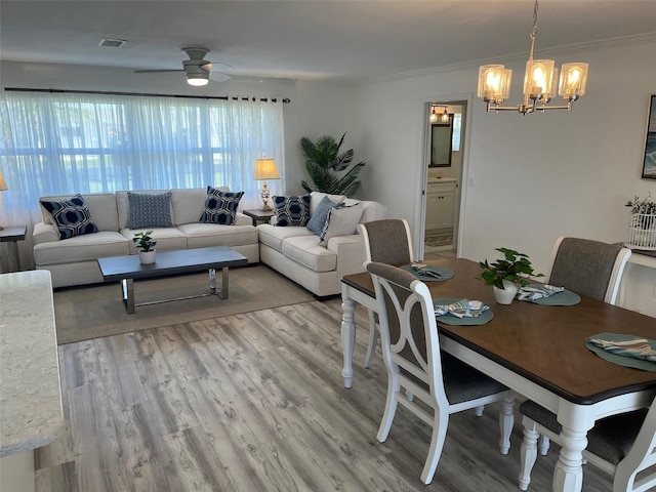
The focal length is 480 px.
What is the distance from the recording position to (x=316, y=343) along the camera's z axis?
3844 millimetres

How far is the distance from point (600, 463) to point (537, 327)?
57 cm

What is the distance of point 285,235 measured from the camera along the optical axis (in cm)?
555

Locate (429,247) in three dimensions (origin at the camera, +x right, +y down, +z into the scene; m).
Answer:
(1.51, 0.02, 7.18)

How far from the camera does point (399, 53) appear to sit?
4664 millimetres

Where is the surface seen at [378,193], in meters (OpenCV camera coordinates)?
(0.75, -0.78, 7.16)

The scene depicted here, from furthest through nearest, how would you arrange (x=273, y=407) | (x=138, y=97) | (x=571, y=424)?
(x=138, y=97) > (x=273, y=407) > (x=571, y=424)

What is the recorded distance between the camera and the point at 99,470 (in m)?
2.38

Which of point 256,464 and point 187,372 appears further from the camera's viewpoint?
point 187,372

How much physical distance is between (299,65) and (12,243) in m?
3.69

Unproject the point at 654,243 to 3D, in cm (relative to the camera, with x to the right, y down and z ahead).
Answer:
(248, -2, 368)

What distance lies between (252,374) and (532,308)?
190cm

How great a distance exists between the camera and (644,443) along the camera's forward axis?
1.65m

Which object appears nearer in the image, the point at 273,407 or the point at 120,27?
the point at 273,407

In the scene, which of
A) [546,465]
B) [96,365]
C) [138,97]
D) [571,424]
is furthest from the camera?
[138,97]

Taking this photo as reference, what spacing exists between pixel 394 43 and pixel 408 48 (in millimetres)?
309

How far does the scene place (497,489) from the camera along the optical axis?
2250 mm

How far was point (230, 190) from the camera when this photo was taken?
21.9 feet

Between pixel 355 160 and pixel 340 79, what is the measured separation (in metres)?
1.30

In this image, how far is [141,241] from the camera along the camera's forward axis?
4465 mm

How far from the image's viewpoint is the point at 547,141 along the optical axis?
466 cm

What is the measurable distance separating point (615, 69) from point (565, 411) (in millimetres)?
3510

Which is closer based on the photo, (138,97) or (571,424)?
(571,424)
